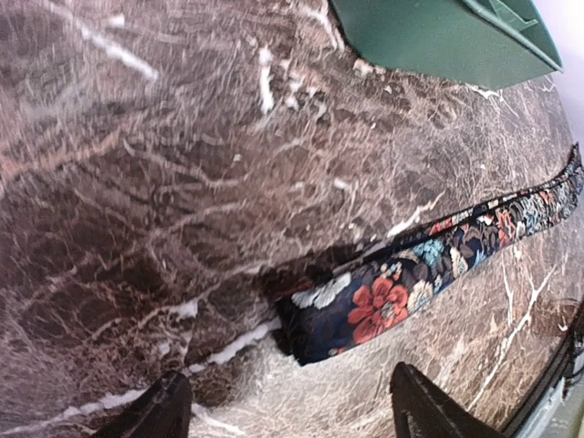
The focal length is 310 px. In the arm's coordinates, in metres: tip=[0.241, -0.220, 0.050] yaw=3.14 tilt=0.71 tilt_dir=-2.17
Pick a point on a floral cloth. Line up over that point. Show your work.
Floral cloth: pixel (329, 318)
Going straight down, the gripper lands at: (252, 357)
Gap right in the picture ≈ 0.025 m
Gap up in the picture ≈ 0.019 m
Picture right, in the arm's axes = (cos(yaw), sin(yaw)) = (cos(3.14), sin(3.14)) = (-1.000, 0.002)
Picture up, in the arm's axes = (-sin(yaw), cos(yaw)) = (-0.002, -1.000)
Move = gap right · picture right + gap up · picture up = 0.025 · (-1.000, 0.002) + 0.019 · (-0.002, -1.000) = (-0.025, -0.019) m
Goal = tip + move = (0.241, -0.220) + (-0.025, -0.019) = (0.216, -0.239) m
Distance to move = √((-0.025)² + (-0.019)²) = 0.031 m
Lined up already (within 0.02 m)? 0.031 ≥ 0.02, so no
